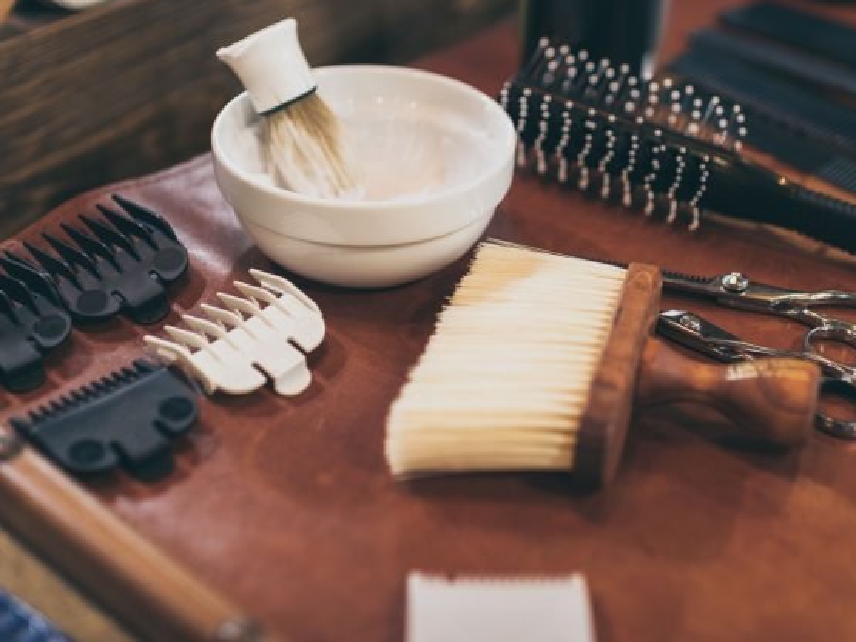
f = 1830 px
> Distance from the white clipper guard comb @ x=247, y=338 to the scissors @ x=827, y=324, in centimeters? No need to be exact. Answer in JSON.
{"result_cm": 19}
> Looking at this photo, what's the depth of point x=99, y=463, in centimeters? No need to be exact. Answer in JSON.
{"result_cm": 53}
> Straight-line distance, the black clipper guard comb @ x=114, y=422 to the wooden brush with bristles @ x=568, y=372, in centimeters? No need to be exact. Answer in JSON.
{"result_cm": 13}
